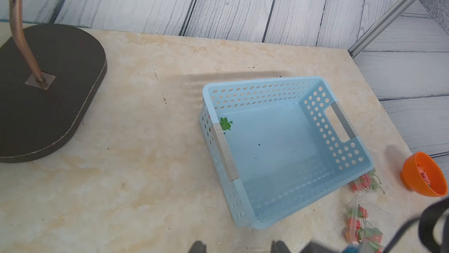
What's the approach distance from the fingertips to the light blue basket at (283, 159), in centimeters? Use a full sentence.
For the fingertips to be even with the light blue basket, the arm must advance 26.8 centimetres.
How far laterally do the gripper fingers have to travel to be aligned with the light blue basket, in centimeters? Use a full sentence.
To line the gripper up with the light blue basket, it needs to move 10.5 centimetres right.
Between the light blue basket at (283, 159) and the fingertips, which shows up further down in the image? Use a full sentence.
The fingertips are further down in the image.
